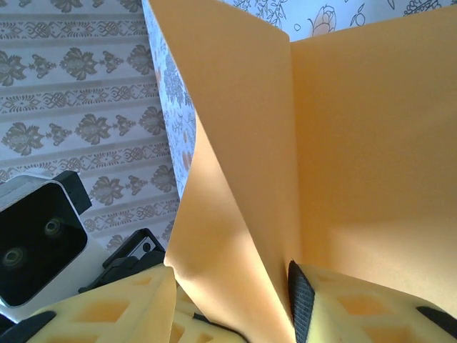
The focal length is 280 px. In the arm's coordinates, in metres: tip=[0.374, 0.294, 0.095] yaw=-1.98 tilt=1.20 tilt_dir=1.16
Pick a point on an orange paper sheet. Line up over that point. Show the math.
Orange paper sheet: pixel (324, 163)
Where the gripper would land: (242, 274)
Gap right in the image ≈ -0.030 m, after correcting for the viewing angle (in raw pixels, the point is right of the landing spot)
Gap up in the image ≈ 0.020 m
Image right, in the arm's axes = (cos(yaw), sin(yaw)) = (cos(-1.98), sin(-1.98)) = (-0.398, -0.917)
Image up, in the arm's axes = (-sin(yaw), cos(yaw)) = (0.917, -0.398)
Move = gap right × image right + gap up × image up = -0.030 × (-0.398, -0.917) + 0.020 × (0.917, -0.398) = (0.030, 0.020) m
Goal = tip + move = (0.374, 0.294) + (0.030, 0.020) = (0.404, 0.314) m
Distance to move = √(0.030² + 0.020²) = 0.036 m
Lined up before moving (within 0.02 m)? 0.036 ≥ 0.02, so no
